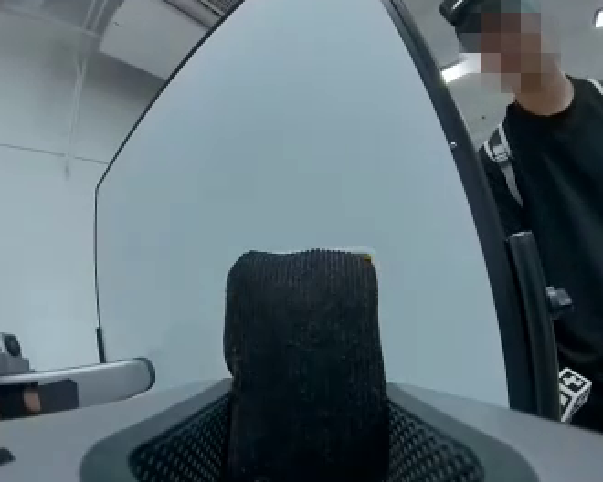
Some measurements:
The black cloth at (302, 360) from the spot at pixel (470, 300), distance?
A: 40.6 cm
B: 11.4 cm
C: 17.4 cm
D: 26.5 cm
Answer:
C
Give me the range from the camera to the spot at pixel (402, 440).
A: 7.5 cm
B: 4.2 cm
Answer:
A
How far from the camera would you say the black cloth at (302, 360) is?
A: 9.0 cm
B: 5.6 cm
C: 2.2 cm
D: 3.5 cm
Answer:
A
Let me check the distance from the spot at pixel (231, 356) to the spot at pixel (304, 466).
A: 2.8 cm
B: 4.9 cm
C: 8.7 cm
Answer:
B
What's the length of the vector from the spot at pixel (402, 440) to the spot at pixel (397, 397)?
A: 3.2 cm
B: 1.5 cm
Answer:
B
